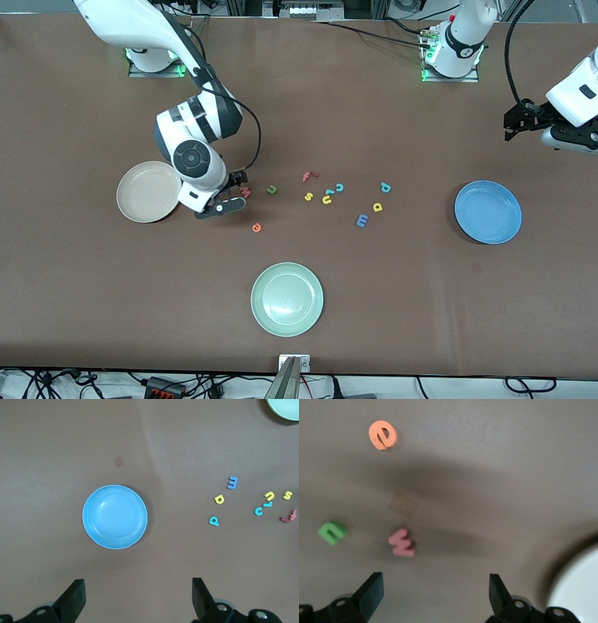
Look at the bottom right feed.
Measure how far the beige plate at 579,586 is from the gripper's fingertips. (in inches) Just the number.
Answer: 7.7
